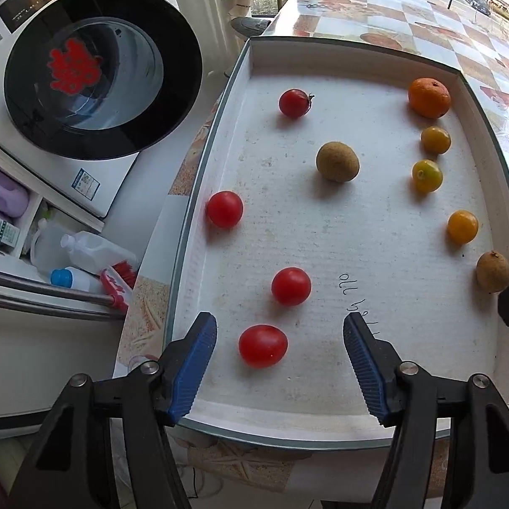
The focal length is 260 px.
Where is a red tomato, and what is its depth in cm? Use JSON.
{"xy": [261, 345], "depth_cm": 11.8}
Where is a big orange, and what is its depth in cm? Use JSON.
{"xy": [429, 100], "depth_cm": 15.8}
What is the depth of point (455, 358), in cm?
12.4
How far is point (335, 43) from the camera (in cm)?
17.4
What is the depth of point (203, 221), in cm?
14.4
